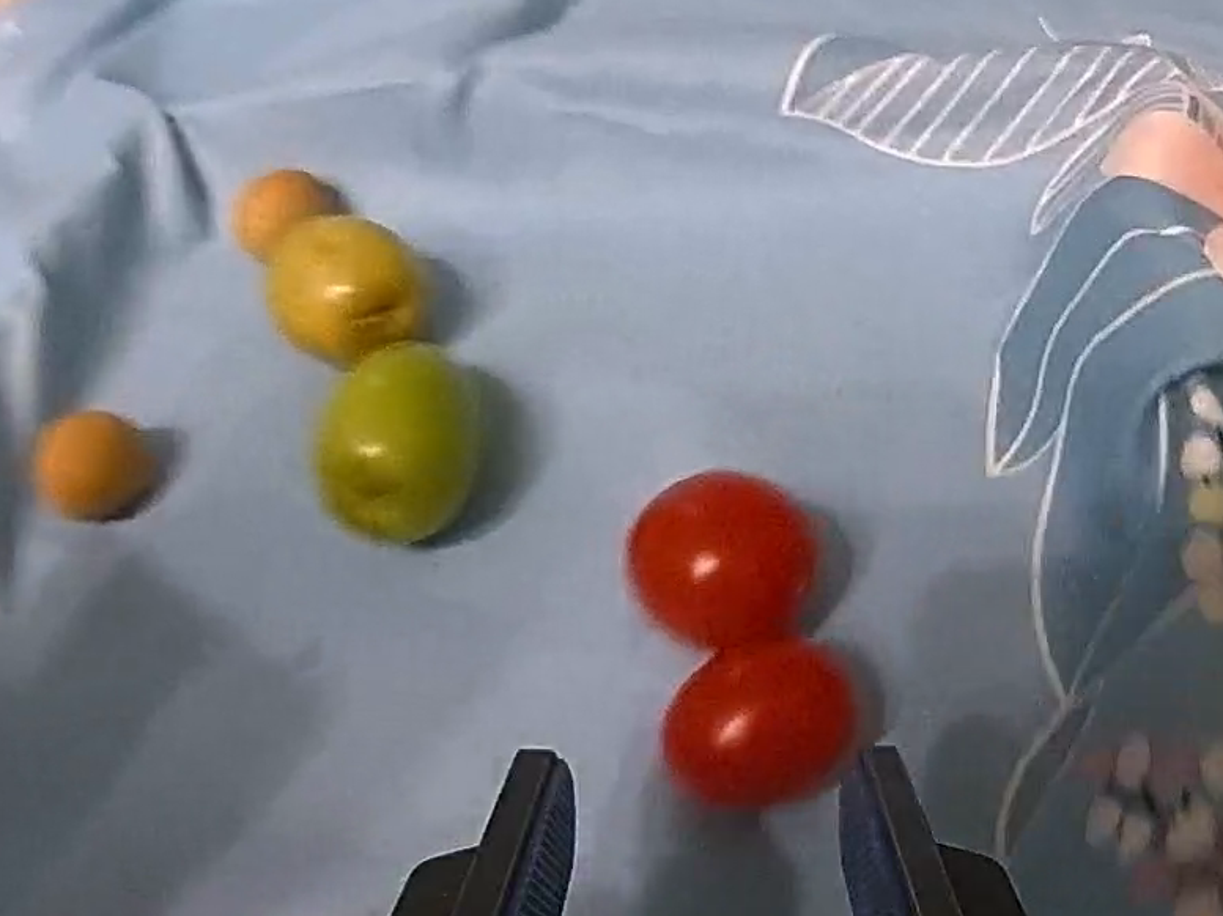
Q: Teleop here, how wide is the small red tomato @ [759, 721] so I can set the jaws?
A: Probably around 1.2 inches.
